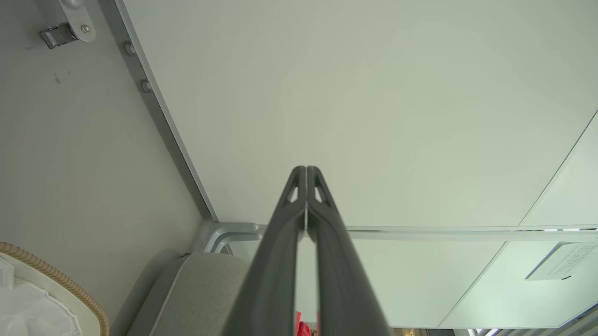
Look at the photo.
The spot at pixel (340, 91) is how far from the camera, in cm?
55.9cm
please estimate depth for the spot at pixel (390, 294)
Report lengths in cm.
111.2cm
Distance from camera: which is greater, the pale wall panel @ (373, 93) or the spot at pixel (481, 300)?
the spot at pixel (481, 300)
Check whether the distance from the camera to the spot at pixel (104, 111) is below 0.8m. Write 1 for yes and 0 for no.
1
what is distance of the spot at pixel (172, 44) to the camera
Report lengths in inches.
20.8in
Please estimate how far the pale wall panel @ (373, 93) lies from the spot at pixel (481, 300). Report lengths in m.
1.256m
